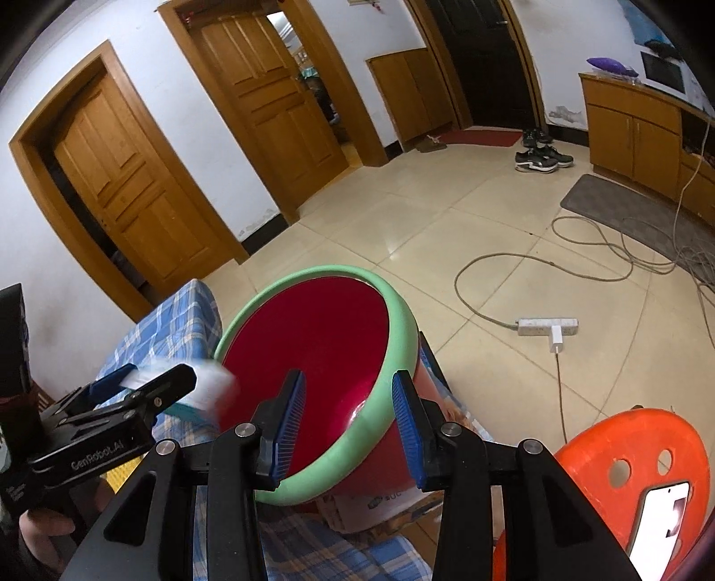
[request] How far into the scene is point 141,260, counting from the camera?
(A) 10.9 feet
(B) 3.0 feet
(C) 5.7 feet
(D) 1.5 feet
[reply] (C)
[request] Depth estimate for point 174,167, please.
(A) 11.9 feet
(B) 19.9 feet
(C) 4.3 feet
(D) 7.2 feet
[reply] (C)
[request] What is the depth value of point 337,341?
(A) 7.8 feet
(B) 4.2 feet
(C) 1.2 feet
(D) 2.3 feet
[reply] (C)
